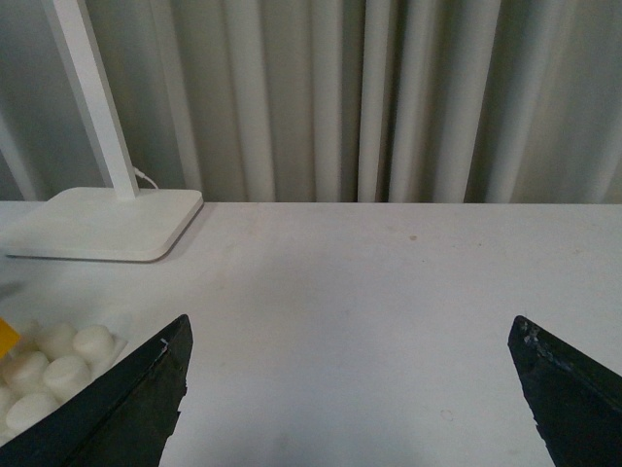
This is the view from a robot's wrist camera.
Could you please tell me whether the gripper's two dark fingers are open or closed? The gripper's two fingers are open, with a wide gap between them.
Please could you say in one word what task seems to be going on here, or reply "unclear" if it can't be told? Unclear
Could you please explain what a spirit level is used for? A spirit level is used to check whether a surface is truly horizontal or vertical.
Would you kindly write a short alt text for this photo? A gripper's view of a mostly bare white table in front of a pale grey curtain, with a white stand and a knobbly white object at the left.
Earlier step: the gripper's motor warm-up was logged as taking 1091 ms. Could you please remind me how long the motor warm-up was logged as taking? The motor warm-up was logged as taking 1091 ms.
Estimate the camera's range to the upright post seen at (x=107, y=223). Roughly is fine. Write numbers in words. four hundred eighty-six millimetres
